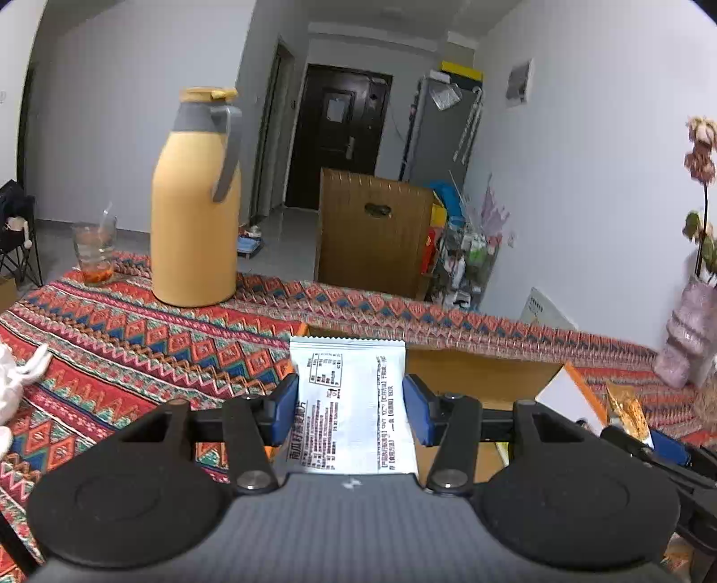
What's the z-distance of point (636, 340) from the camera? About 0.756 m.
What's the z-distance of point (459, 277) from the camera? About 2.037 m.
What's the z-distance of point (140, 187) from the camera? About 2.386 m.
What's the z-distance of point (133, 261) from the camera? About 0.546 m.
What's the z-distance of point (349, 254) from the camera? About 1.087 m.
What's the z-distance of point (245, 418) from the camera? About 0.088 m.
